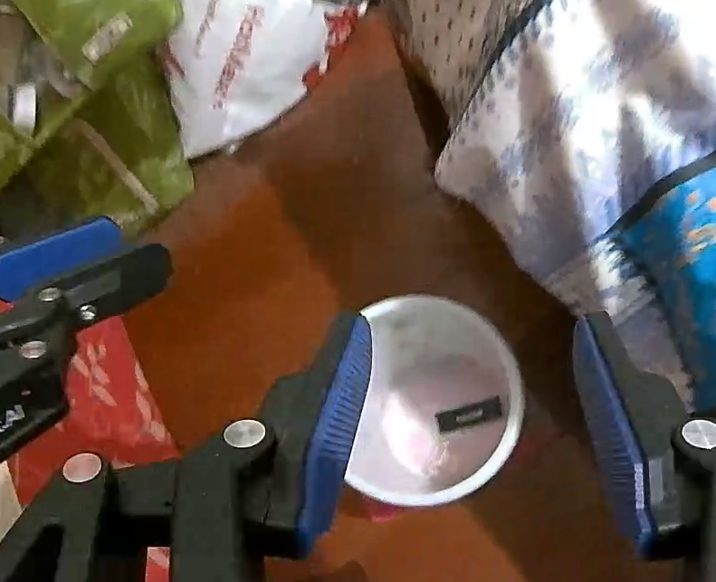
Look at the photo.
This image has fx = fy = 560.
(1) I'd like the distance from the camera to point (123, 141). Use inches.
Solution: 28.1 in
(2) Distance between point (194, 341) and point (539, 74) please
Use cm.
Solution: 63.5 cm
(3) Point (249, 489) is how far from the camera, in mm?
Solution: 80 mm
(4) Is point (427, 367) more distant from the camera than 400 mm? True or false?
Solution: true
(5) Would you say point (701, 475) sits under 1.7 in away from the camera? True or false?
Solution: false
